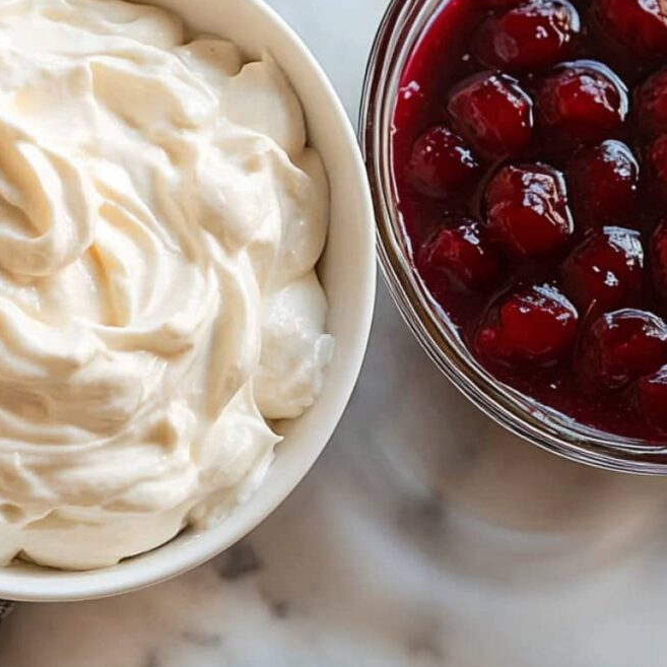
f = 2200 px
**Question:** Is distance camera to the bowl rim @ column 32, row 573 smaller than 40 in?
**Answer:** yes

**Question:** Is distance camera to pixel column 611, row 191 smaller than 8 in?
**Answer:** no

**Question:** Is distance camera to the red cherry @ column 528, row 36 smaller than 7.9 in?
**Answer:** no

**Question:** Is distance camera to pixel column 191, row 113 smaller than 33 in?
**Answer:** yes

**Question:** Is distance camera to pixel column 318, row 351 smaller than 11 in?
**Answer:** no

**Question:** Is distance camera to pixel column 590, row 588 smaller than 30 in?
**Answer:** yes

